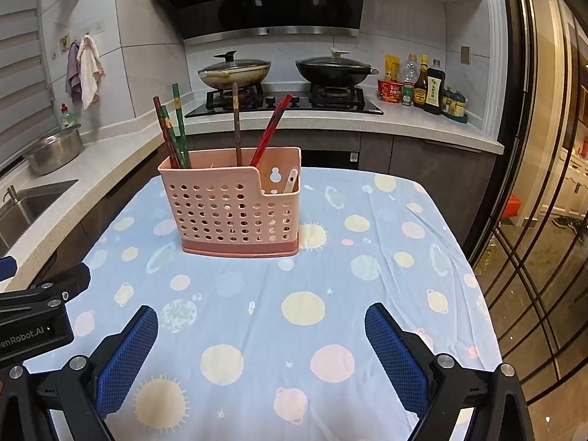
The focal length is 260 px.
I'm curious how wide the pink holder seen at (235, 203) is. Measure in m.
0.179 meters.
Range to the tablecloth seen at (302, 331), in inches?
11.1 inches.
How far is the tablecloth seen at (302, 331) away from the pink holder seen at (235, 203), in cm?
17.8 centimeters.
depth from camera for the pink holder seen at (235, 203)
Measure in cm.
32.5 centimeters.
